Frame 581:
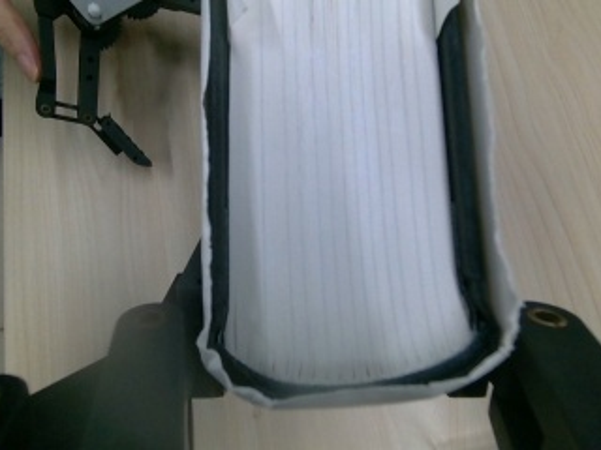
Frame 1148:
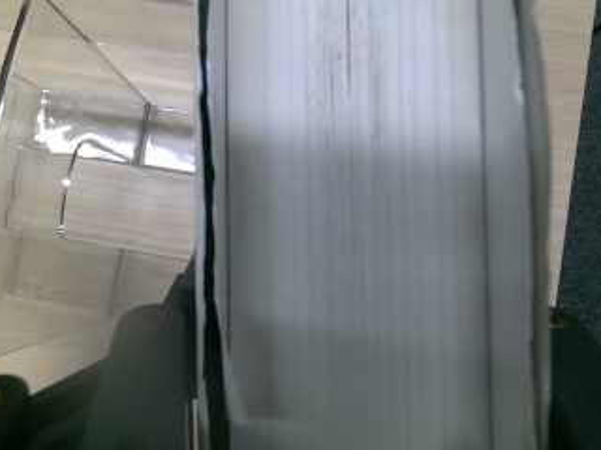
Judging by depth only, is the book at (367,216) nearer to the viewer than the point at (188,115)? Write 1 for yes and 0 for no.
1
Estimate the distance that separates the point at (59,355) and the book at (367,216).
About 10.9 inches.
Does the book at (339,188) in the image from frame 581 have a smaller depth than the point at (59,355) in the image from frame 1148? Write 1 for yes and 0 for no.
1
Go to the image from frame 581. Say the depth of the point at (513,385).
About 2.7 inches.
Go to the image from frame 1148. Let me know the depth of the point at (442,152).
About 2.4 inches.
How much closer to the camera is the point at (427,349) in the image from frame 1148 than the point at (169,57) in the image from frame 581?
9.4 inches.
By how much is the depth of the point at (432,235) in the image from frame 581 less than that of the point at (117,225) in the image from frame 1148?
7.4 inches.
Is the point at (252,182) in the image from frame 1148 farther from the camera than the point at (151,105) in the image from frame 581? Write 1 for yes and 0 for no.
0
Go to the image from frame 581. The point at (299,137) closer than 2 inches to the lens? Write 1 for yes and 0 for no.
0
